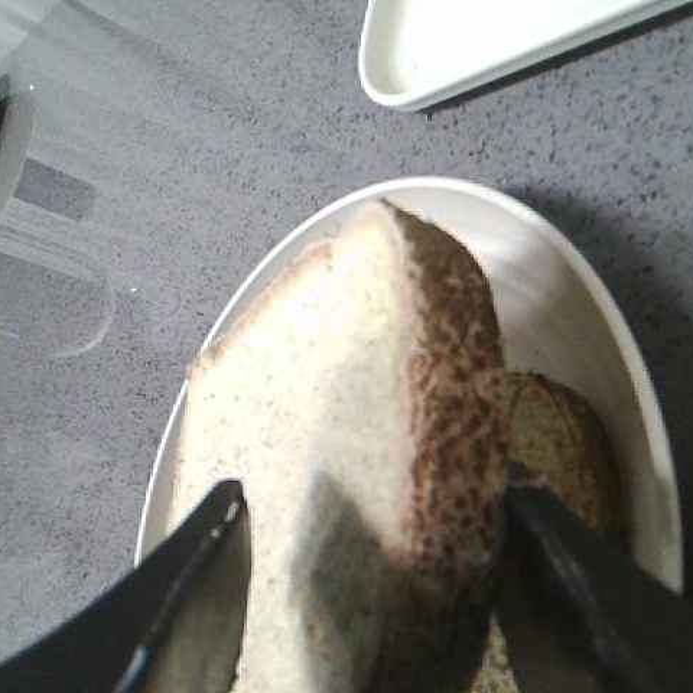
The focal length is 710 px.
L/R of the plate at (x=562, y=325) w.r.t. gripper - right
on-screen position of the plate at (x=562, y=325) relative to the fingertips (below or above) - above
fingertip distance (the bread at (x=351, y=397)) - 23 millimetres
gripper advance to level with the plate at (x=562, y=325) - 57 millimetres
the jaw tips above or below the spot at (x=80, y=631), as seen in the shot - above
